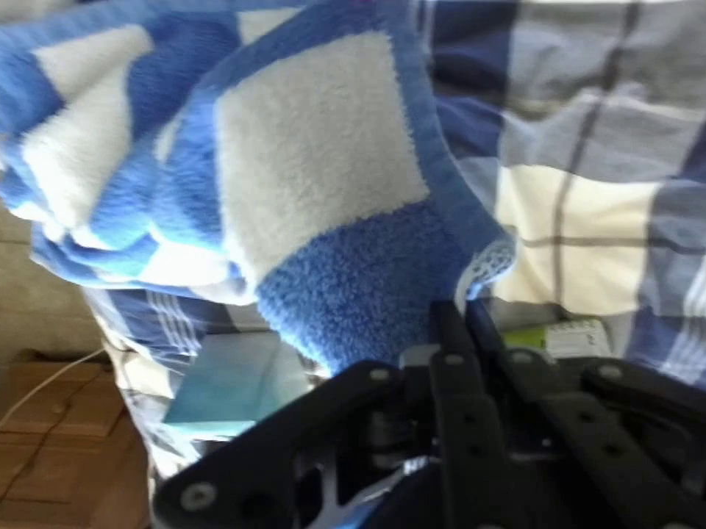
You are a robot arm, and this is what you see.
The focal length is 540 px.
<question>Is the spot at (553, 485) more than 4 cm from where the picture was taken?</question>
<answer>Yep.</answer>
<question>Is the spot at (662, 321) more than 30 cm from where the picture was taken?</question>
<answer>Yep.</answer>
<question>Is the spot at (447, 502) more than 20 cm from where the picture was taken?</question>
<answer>Nope.</answer>
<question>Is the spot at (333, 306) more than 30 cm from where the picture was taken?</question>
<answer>Nope.</answer>
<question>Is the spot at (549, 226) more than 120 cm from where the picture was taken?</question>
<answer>Nope.</answer>
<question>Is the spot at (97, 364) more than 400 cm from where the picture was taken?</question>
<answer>Nope.</answer>
